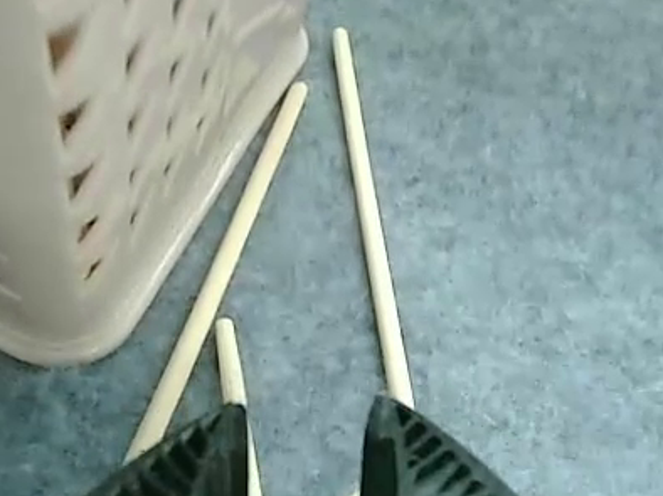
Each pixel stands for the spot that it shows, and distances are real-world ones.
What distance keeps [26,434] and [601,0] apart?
29.2 centimetres

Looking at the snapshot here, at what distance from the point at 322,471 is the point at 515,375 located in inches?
2.51

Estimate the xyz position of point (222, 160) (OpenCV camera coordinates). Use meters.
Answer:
(-0.033, -0.027, 0.231)

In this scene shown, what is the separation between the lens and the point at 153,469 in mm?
108

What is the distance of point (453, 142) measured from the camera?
269 mm

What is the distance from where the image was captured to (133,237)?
0.185m

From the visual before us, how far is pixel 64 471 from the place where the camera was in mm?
178

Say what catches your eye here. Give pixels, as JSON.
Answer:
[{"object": "basket", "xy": [59, 94]}]

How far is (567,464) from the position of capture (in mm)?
202

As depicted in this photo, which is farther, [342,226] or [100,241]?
[342,226]

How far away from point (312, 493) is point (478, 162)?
13.3cm

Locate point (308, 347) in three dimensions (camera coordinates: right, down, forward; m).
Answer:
(-0.006, 0.028, 0.210)

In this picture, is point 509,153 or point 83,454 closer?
point 83,454

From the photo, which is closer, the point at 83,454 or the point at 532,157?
the point at 83,454

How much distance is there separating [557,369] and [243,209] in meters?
0.104

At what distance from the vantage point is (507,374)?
0.215 meters

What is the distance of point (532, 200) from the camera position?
10.17 inches

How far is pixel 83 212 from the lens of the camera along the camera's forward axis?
15.0 cm
